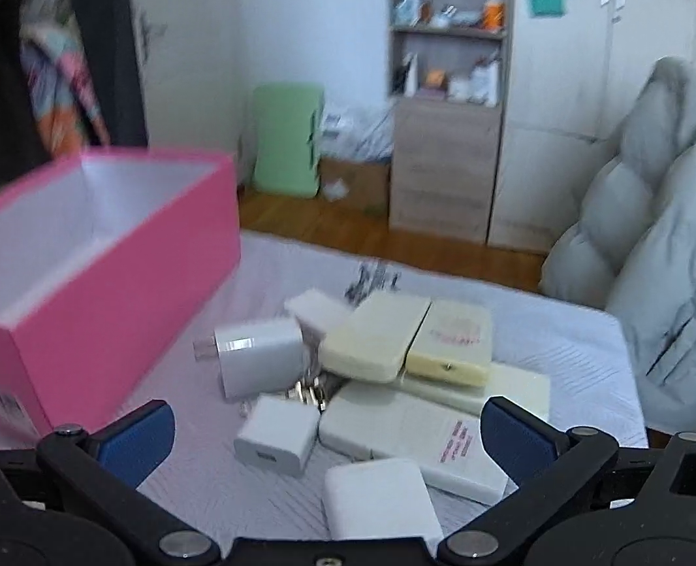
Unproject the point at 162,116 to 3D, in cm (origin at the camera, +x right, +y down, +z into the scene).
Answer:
(-77.9, -71.4, 188.3)

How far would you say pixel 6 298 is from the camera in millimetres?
409

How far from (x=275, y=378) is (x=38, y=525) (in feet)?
0.927

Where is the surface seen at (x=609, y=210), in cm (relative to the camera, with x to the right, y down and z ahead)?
(52.8, -14.7, 87.7)

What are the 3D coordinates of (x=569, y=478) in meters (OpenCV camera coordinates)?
(0.037, 0.032, 0.071)

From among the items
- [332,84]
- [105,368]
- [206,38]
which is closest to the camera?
[105,368]

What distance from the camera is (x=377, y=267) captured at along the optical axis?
0.492 meters

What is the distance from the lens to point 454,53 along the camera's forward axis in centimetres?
193.2

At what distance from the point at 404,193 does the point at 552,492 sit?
215.0 cm

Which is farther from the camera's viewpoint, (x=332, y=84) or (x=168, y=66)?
(x=332, y=84)

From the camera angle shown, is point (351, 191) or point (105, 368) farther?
point (351, 191)

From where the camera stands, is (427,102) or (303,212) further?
(303,212)

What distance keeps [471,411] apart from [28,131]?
1089 millimetres

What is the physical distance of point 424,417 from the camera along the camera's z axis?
0.998ft

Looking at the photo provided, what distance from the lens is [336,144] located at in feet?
7.428

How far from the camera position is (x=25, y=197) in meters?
0.418

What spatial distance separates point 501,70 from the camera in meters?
1.807

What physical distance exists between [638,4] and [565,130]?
62.4 centimetres

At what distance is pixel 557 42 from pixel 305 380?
1806 millimetres

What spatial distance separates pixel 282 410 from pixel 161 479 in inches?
3.53

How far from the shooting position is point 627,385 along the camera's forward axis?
35.3cm

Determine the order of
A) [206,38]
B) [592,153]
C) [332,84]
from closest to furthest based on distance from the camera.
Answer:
[592,153]
[206,38]
[332,84]

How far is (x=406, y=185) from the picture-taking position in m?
2.140
